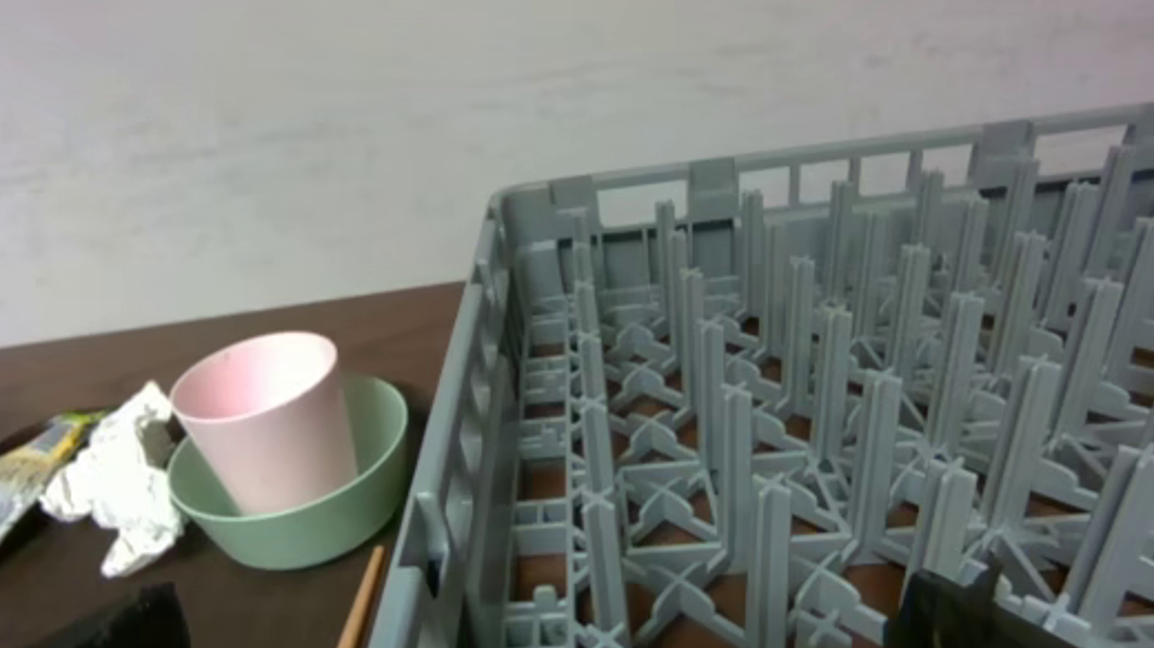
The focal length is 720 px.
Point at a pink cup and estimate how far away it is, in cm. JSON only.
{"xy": [294, 433], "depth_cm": 30.8}
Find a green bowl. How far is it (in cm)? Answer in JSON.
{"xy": [302, 535], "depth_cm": 31.8}
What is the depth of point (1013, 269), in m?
0.35
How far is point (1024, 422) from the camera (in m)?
0.27
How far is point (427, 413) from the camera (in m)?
0.45
